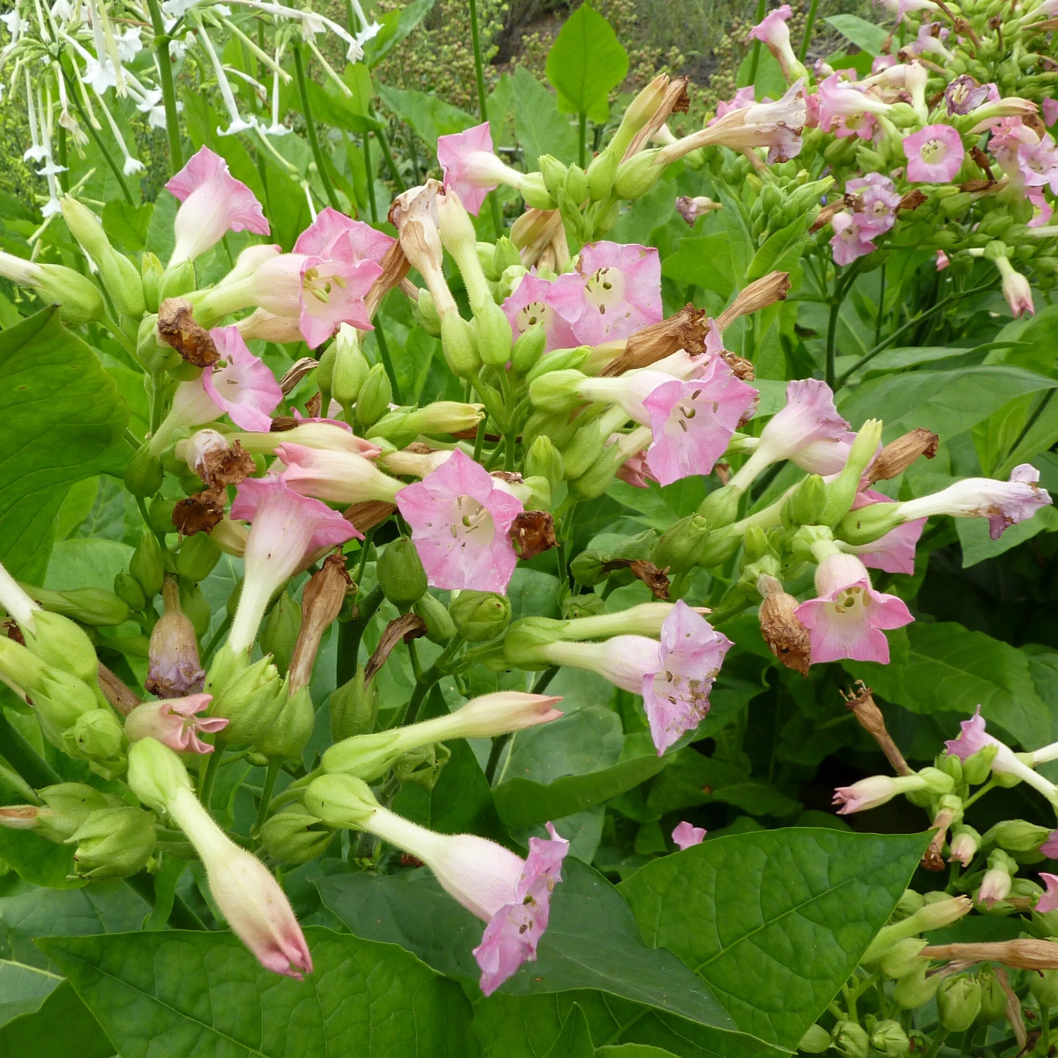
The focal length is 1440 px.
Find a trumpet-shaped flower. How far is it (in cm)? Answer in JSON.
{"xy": [462, 525], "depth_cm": 33.1}
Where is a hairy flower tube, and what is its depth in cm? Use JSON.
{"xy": [463, 872], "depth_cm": 31.6}
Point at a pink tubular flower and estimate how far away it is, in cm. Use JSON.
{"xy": [658, 669], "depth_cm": 33.9}
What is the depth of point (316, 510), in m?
0.331
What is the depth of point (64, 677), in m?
0.317
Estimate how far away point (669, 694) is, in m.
0.345
